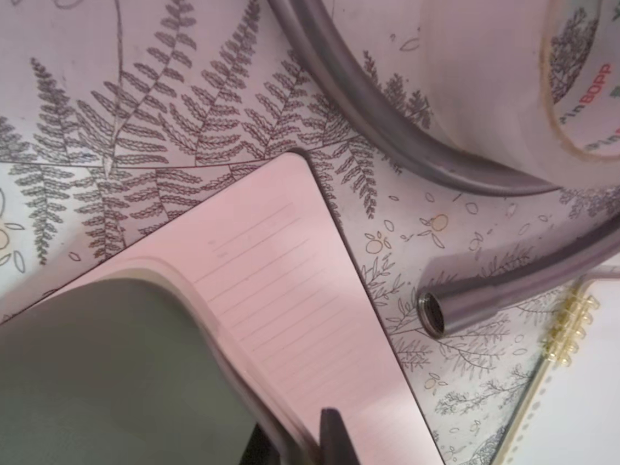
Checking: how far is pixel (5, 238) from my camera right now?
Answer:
5 in.
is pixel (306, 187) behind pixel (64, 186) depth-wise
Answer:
Yes.
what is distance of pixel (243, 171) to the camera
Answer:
5 in.
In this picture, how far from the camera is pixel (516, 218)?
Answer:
7 in.
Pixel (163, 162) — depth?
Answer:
5 in.
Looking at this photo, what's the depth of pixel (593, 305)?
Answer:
9 in.
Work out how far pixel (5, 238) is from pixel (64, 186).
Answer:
1 in.
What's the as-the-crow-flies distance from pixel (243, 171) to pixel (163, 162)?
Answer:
1 in.
